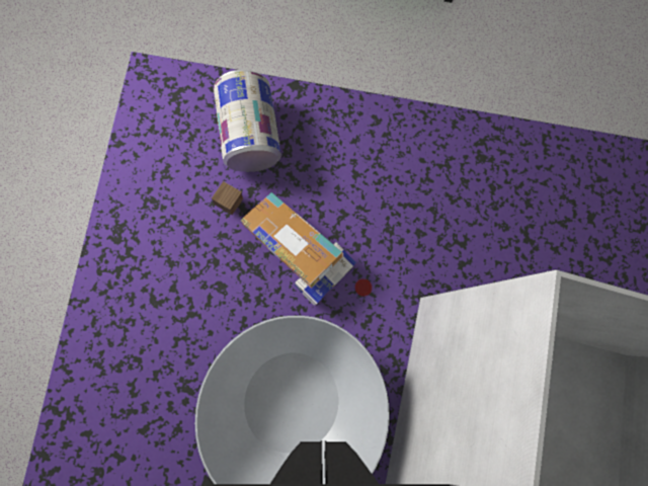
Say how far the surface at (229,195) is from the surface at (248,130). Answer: 8.6 cm.
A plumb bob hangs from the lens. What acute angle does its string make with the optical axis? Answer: 14°.
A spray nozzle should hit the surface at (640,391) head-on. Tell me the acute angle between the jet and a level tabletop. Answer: 0°.
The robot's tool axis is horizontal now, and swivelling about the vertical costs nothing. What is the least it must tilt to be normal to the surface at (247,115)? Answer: 88°.
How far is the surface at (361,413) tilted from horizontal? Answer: 51°.
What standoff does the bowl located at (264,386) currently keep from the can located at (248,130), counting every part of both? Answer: 20.1 cm.
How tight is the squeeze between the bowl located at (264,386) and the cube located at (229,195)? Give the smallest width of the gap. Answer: 15.3 cm.
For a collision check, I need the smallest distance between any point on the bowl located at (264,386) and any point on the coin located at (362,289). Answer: 7.5 cm.
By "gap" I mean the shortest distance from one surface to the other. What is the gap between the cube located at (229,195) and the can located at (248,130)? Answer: 2.0 cm.
